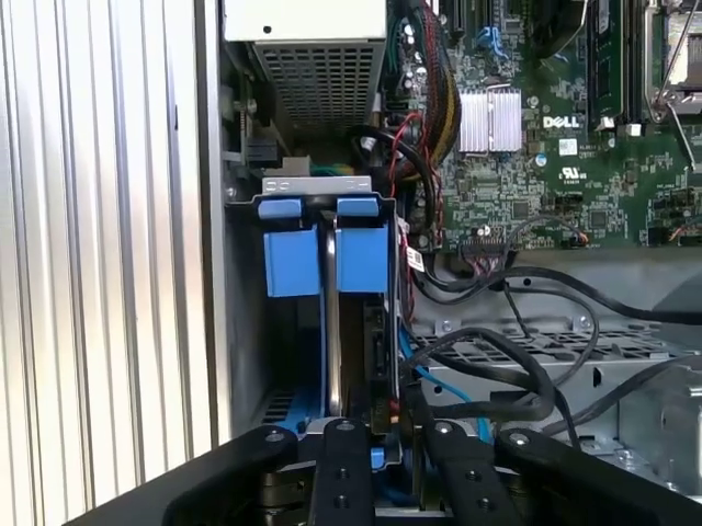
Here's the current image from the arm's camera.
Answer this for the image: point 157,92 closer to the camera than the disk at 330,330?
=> No
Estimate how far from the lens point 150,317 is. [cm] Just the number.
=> 33.0
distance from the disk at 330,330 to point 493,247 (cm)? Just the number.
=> 17.7
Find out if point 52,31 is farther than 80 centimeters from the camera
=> No
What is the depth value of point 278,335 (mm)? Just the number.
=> 292
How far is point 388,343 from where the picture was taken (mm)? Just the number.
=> 185
